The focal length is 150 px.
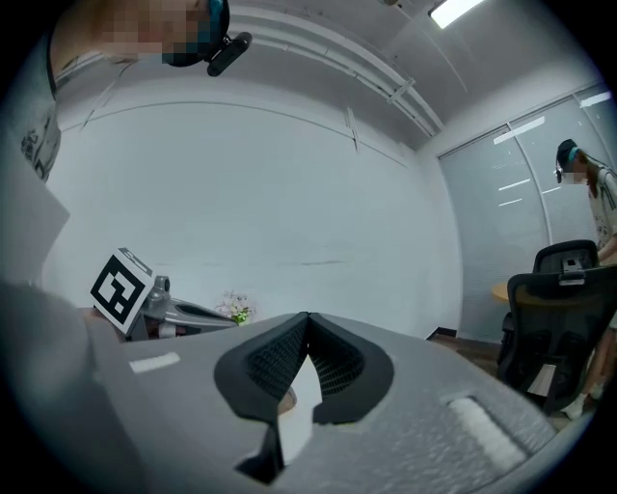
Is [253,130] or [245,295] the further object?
[253,130]

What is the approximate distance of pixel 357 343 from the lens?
0.219 ft

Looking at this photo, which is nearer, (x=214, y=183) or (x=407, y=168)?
(x=214, y=183)

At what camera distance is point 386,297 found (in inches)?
37.95

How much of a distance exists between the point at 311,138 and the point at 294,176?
375 millimetres

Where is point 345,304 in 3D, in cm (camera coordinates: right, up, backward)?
(22.1, -35.2, -82.5)

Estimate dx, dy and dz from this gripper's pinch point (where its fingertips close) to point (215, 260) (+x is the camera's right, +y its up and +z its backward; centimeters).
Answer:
(-41.7, -1.6, -49.0)

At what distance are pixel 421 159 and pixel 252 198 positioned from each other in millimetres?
2155

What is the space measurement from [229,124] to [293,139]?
0.418 metres

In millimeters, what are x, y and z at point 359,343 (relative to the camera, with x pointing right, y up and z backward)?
(27, -52, -68)

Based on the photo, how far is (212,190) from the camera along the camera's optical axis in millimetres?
623

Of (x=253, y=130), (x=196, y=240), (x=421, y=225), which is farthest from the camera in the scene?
(x=421, y=225)

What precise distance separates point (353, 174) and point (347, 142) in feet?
1.048

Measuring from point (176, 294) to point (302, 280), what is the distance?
60.7 cm

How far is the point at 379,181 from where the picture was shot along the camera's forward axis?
109.8 centimetres

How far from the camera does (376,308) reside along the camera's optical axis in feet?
3.006

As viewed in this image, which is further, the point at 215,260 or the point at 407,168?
the point at 407,168

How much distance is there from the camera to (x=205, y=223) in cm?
59.8

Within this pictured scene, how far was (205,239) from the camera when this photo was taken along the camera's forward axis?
23.24 inches

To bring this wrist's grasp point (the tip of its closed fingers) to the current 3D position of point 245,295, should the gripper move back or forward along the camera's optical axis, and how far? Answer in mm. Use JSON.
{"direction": "forward", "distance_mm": 500}

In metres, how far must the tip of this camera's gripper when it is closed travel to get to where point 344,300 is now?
0.801

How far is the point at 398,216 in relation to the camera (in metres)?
1.137

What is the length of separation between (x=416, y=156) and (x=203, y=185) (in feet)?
7.846

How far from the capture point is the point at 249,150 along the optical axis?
71.6 centimetres

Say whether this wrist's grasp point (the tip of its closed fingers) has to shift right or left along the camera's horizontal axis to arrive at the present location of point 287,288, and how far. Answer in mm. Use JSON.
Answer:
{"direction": "left", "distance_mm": 98}

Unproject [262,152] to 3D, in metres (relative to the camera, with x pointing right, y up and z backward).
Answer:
(-0.268, 0.541, -0.746)

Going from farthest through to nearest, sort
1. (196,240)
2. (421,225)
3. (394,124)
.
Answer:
(394,124)
(421,225)
(196,240)
